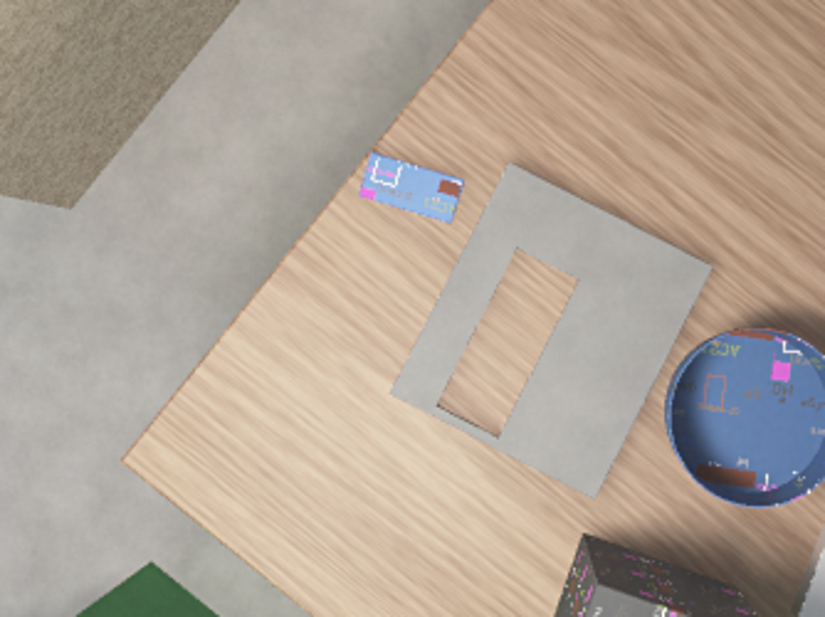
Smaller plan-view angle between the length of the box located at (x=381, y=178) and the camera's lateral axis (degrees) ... 17
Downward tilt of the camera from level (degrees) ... 86
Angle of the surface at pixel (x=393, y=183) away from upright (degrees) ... 90
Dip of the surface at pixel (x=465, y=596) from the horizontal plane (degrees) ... 0
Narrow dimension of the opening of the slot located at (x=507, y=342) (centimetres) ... 4
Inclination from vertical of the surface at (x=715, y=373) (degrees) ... 90
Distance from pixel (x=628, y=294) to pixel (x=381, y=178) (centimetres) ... 17
